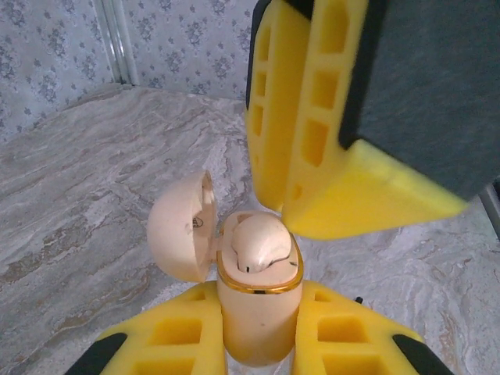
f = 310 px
the cream earbud width estimate: 14mm
